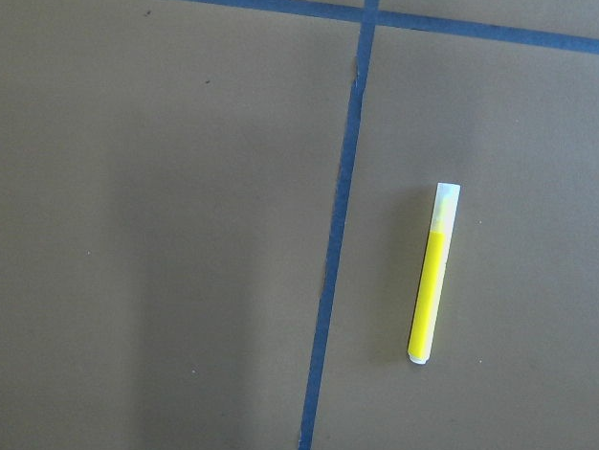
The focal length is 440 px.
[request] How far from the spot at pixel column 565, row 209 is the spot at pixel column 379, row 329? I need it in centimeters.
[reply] 16.2 centimeters
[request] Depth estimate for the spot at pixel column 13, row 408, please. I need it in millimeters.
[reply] 354 millimeters
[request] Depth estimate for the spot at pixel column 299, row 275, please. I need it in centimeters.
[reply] 33.5 centimeters
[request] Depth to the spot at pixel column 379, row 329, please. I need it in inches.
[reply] 13.2 inches
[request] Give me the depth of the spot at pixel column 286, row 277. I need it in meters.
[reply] 0.335 meters
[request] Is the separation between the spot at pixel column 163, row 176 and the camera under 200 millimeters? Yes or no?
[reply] no
